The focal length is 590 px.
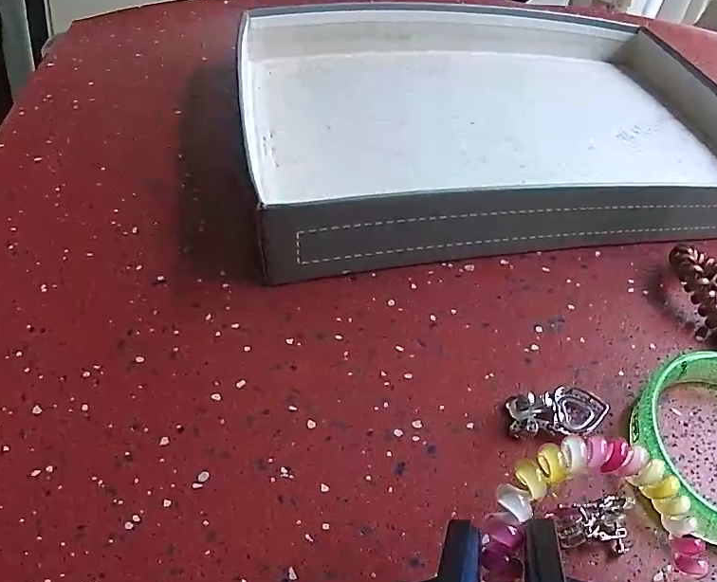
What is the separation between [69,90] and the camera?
0.348 metres

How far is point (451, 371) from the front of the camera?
7.63 inches

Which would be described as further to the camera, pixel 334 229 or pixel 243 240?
pixel 243 240

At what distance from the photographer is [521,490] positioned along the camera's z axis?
0.372 feet

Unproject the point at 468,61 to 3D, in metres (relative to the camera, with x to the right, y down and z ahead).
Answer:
(0.065, -0.154, 0.364)

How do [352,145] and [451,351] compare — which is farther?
[352,145]

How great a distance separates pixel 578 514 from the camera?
6.00 inches

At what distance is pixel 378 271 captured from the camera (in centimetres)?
22.6

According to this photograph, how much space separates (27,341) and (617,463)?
8.22 inches

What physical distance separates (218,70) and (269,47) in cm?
3.5

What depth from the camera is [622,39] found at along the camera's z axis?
38.6 centimetres

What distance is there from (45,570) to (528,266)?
0.208 meters

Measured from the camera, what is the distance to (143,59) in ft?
1.227

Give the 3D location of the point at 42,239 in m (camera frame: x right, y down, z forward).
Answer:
(-0.149, -0.029, 0.244)

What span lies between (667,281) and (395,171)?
0.133 meters

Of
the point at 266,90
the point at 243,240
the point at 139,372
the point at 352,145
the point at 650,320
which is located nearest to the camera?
the point at 139,372

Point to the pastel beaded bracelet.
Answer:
(597, 462)

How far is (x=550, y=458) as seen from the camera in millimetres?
116
